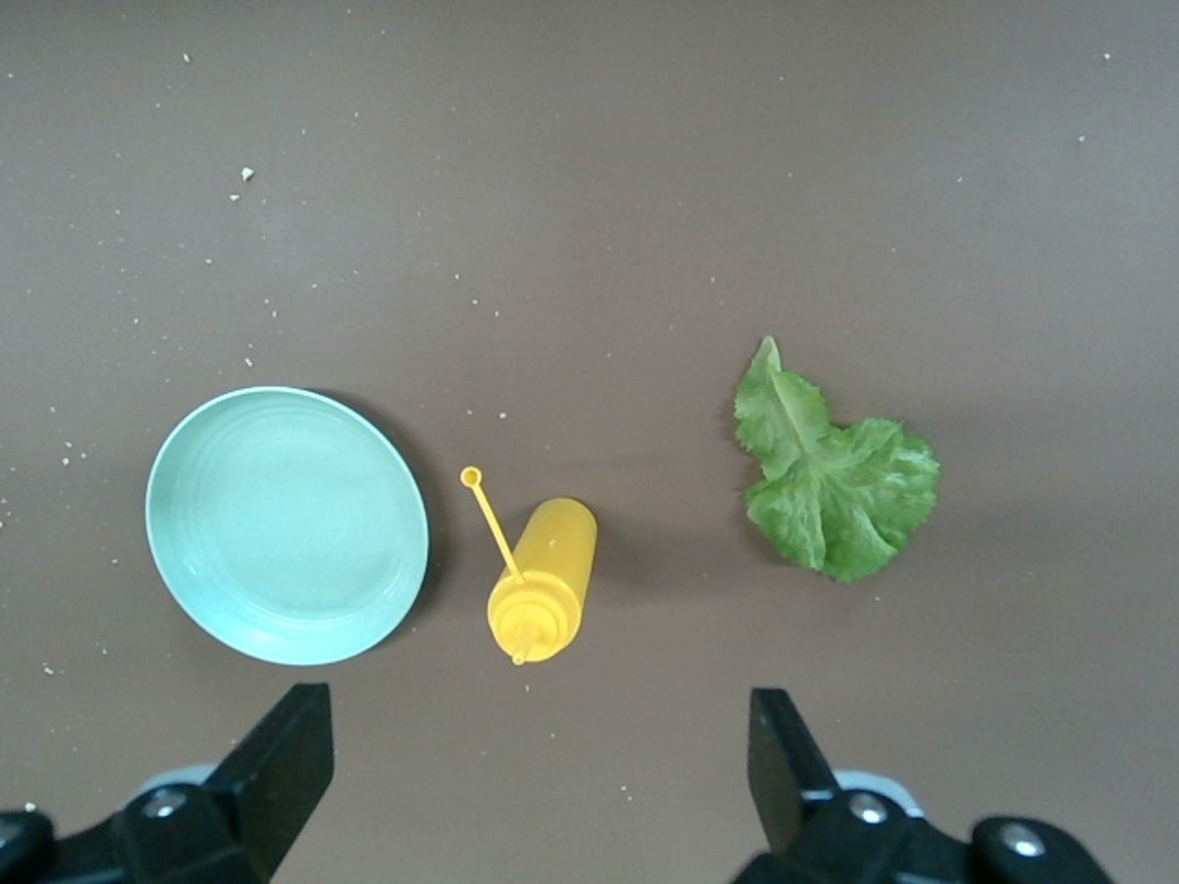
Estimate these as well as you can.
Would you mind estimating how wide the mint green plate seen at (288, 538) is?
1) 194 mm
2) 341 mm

1

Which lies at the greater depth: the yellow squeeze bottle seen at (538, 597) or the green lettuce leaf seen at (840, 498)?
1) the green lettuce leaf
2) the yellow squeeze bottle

1

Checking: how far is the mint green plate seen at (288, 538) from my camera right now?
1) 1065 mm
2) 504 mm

2

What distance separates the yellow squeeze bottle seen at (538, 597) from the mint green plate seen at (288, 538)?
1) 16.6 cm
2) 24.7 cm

2

